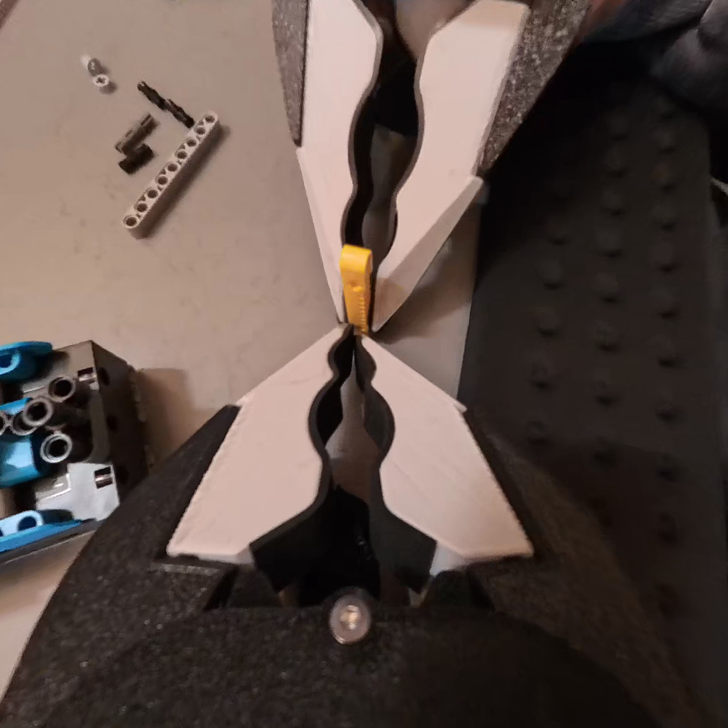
Next: the spot at <462, 59> or the spot at <466, 371>, which is closer to the camera?
1: the spot at <466, 371> 2: the spot at <462, 59>
Answer: 2
Depth estimate for the dark perforated seat seen at <592, 357>, please.
1: 41.6 cm 2: 15.0 cm 3: 24.9 cm
Answer: 2
Which one is less deep in the scene, the spot at <643, 100> or the spot at <93, 244>?
1: the spot at <93, 244> 2: the spot at <643, 100>
Answer: 1
